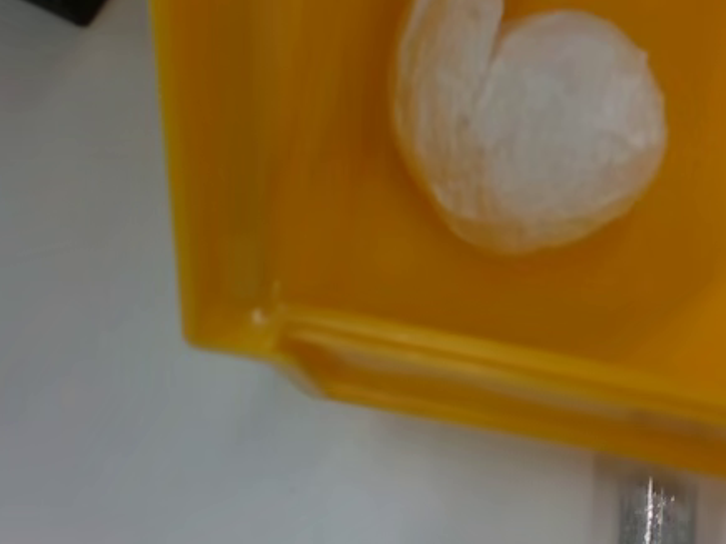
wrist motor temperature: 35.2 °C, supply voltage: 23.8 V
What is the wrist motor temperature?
35.2 °C
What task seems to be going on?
Possibly picking from or placing into a bin
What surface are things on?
They are on a plain, light grey or white surface.
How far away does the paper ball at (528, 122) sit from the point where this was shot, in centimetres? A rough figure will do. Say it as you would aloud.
seventeen centimetres
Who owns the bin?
I can't tell from the photo who owns it.
